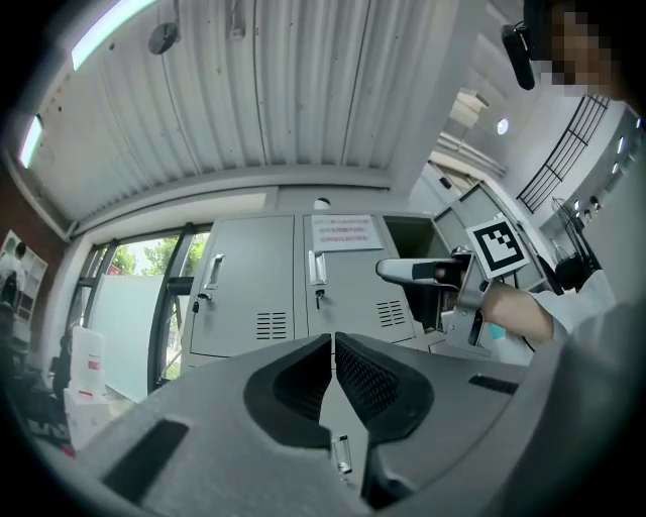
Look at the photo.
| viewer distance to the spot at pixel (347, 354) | 89 millimetres |
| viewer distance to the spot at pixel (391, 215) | 551 millimetres |
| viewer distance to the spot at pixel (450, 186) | 1684 millimetres |
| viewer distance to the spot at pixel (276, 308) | 339 millimetres |
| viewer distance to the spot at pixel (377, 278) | 406 millimetres |
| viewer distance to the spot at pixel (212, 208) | 1218 millimetres |
